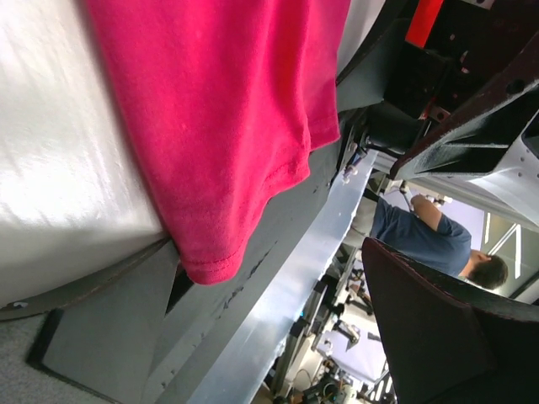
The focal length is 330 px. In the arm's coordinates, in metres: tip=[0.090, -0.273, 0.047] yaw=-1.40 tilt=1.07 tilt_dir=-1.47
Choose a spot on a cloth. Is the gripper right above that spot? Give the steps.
Cloth: at (223, 84)
Where the gripper would land: (236, 229)
Offset right in the picture ≈ 0.016 m, after correcting for the viewing angle (in raw pixels, the point is left of the landing spot)
Offset up in the picture ≈ 0.064 m
Picture right, in the arm's axes = (cos(yaw), sin(yaw)) = (cos(-1.40), sin(-1.40)) = (0.170, -0.985)
Picture up, in the arm's axes = (-sin(yaw), cos(yaw)) = (0.985, 0.170)
Move = offset right × picture right + offset up × picture up = 0.016 × (0.170, -0.985) + 0.064 × (0.985, 0.170) = (0.066, -0.005) m
Goal = tip + move = (0.090, -0.273) + (0.066, -0.005) = (0.156, -0.278) m
Length of the move = √(0.066² + (-0.005)²) = 0.066 m
Lined up (within 0.02 m)? 0.066 ≥ 0.02, so no
